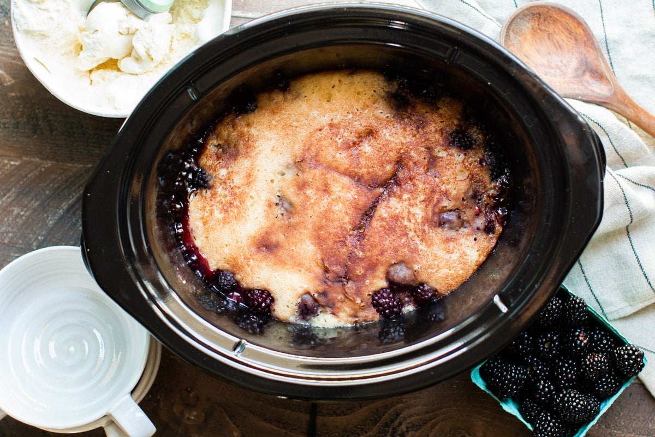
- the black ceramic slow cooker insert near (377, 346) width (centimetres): 32
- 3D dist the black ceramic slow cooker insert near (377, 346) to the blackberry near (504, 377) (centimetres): 10
